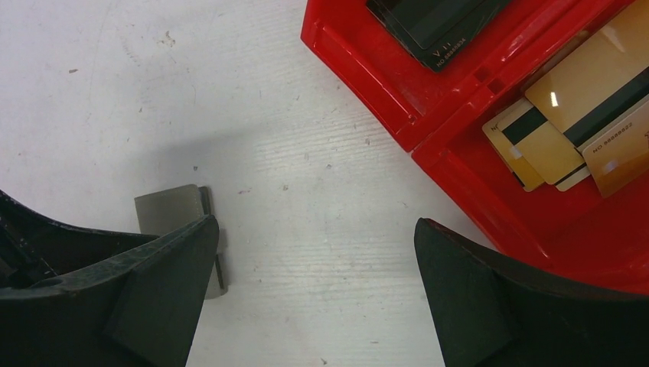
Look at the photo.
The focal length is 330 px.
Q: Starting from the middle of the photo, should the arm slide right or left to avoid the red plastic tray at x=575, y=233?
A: Left.
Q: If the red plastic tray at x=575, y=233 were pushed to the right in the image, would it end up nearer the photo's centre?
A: No.
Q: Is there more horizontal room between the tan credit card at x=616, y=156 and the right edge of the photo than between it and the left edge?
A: No.
